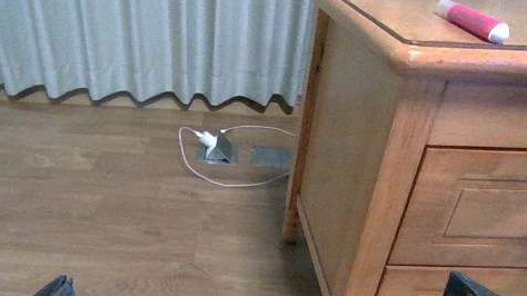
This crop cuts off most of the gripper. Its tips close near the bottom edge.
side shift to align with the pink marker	Right by 22.3cm.
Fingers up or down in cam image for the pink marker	Up.
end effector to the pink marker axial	34.6cm.
